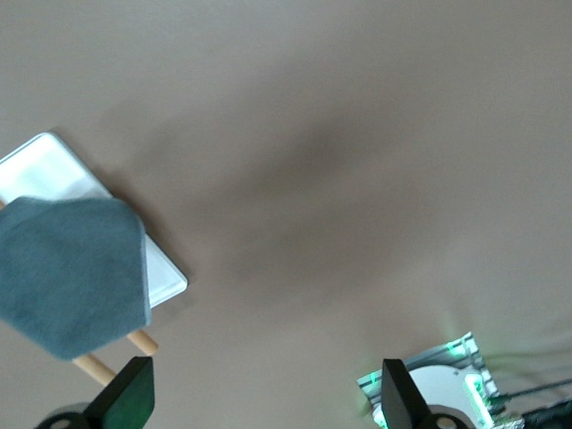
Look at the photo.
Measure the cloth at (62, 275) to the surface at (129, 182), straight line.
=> approx. 0.127 m
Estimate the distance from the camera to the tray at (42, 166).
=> approx. 0.424 m
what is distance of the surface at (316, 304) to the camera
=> approx. 0.537 m
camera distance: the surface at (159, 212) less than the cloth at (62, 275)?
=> no
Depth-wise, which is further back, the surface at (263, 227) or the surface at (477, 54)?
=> the surface at (263, 227)
